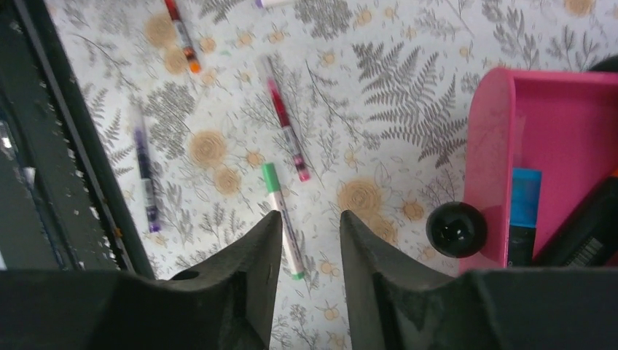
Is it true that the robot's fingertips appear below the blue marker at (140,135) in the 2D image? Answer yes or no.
Yes.
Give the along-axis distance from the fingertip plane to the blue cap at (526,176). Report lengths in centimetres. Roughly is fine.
About 3cm along the axis.
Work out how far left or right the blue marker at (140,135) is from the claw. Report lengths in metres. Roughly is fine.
For the blue marker at (140,135): 0.19m left.
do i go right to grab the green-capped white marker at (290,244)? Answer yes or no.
No
